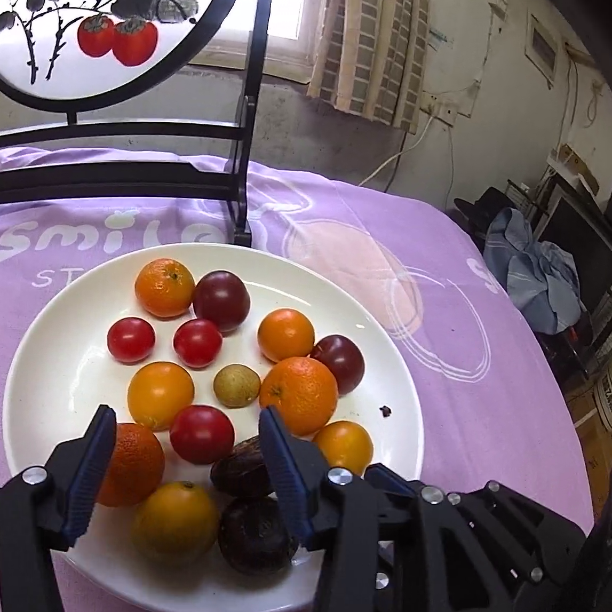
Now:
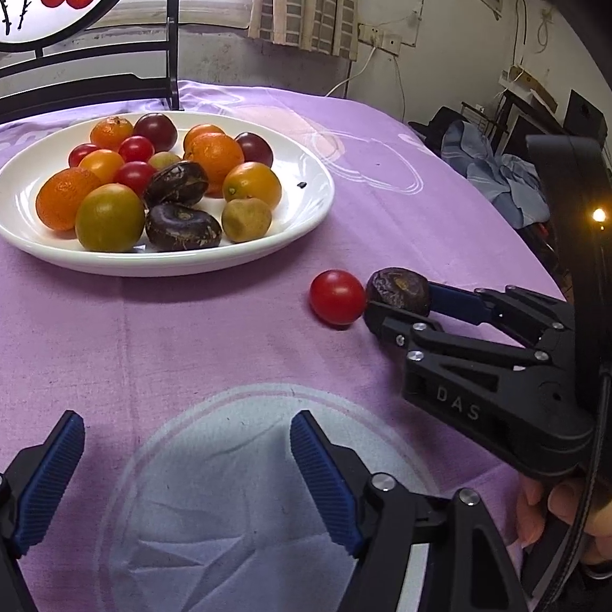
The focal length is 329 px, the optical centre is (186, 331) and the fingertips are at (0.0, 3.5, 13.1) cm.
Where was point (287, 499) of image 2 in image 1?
out of view
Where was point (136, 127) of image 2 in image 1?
[199, 288]
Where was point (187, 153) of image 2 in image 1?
[271, 389]
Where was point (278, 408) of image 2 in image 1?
out of view
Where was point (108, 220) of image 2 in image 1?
[177, 540]
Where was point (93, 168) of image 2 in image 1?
[152, 396]
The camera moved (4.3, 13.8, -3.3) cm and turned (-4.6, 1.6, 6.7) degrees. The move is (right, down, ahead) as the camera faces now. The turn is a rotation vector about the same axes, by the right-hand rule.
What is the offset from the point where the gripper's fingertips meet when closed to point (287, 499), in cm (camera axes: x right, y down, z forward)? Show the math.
In image 1: out of view, so can't triangulate
Depth by eye ≈ 11.5 cm
Right of the camera ≈ 4.1 cm
Down from the camera ≈ 6.7 cm
Offset = (right, down, depth) - fingertips = (4.1, 6.7, 11.5) - (0.0, 3.5, 13.1) = (4.1, 3.2, -1.6) cm
Would closing now pinch that exact spot? no
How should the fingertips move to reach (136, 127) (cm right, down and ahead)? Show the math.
In image 1: (199, 288)
Lens distortion: too large to triangulate
Depth by eye ≈ 24.8 cm
Right of the camera ≈ -4.4 cm
Down from the camera ≈ -18.1 cm
Offset = (right, down, depth) - fingertips = (-4.4, -18.1, 24.8) - (0.0, 3.5, 13.1) = (-4.4, -21.6, 11.7) cm
Would closing now pinch that exact spot? no
